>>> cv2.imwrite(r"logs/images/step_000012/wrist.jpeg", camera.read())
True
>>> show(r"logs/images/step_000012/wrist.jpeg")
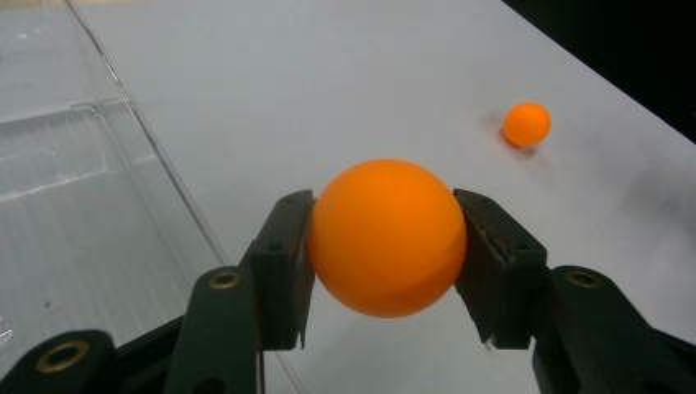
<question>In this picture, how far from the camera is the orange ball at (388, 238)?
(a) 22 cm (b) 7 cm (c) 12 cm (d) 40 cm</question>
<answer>b</answer>
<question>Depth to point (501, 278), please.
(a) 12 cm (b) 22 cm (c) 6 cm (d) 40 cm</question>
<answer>c</answer>
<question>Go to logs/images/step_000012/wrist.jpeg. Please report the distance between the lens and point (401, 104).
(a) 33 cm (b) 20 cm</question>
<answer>a</answer>
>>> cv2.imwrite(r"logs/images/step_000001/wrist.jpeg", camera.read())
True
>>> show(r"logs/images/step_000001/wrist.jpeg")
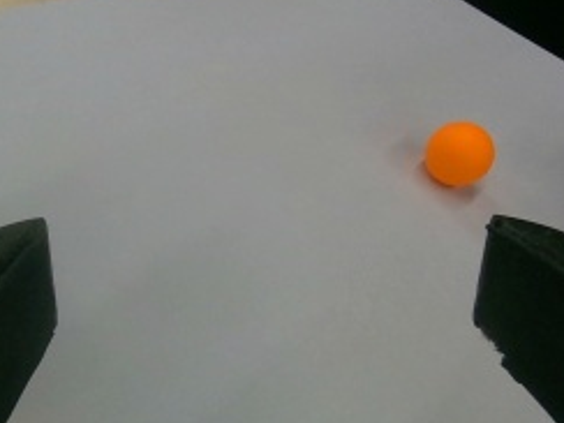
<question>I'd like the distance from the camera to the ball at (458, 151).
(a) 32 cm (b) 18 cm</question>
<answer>a</answer>
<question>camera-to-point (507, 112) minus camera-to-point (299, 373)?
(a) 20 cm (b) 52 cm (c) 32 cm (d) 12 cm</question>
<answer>a</answer>
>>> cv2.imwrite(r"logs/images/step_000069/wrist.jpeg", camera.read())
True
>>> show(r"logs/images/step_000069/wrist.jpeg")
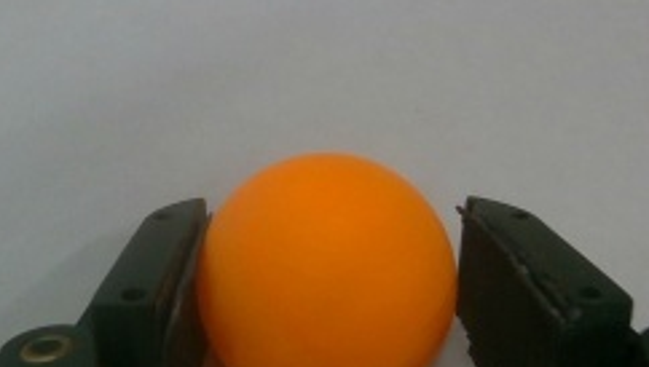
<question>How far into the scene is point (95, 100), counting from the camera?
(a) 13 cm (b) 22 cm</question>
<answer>a</answer>
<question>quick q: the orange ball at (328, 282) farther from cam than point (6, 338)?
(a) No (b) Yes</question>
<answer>a</answer>
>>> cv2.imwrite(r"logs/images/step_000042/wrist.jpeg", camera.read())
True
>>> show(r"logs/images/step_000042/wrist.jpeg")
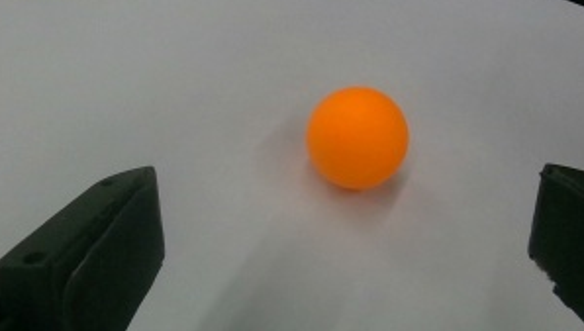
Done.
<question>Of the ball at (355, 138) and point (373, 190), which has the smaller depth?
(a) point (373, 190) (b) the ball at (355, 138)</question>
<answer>b</answer>
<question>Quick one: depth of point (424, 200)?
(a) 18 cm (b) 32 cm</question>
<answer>a</answer>
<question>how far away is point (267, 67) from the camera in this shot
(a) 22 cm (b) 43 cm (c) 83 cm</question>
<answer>a</answer>
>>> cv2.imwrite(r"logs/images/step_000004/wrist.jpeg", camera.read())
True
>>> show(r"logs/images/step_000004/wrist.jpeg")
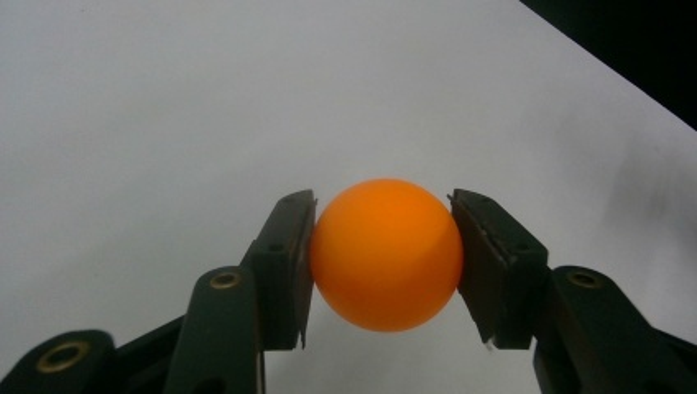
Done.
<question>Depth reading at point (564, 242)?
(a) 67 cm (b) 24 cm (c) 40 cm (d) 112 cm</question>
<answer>b</answer>
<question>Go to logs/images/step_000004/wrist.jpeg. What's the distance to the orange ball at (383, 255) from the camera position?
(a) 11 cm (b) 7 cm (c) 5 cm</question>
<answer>b</answer>
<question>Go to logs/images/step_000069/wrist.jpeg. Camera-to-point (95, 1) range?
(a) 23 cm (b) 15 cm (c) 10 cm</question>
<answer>b</answer>
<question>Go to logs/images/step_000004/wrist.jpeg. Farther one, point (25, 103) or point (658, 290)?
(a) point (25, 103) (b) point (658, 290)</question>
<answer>b</answer>
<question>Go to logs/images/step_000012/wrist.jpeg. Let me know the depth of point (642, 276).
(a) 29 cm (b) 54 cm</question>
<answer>a</answer>
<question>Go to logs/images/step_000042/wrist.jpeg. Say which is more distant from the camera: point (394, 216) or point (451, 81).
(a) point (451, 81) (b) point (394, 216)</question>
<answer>a</answer>
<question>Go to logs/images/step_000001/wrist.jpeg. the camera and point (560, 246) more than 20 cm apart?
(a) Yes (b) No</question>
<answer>b</answer>
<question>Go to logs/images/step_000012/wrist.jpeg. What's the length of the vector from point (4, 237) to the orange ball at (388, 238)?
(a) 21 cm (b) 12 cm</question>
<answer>a</answer>
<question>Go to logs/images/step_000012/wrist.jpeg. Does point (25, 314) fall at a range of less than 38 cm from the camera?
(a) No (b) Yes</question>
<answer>b</answer>
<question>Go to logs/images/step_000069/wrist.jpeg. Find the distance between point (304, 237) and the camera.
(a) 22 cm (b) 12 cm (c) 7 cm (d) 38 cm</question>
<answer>c</answer>
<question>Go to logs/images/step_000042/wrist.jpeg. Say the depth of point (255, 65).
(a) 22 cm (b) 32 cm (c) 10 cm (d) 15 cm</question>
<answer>a</answer>
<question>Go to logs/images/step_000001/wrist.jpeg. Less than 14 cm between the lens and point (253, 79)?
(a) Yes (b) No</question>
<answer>b</answer>
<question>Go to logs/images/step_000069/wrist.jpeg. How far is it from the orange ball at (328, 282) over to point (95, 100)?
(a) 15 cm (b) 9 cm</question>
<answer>b</answer>
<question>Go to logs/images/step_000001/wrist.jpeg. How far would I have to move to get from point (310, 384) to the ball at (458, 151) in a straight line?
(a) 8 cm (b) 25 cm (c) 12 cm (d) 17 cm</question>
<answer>d</answer>
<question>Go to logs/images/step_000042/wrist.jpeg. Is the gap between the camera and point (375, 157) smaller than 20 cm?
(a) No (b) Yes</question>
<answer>b</answer>
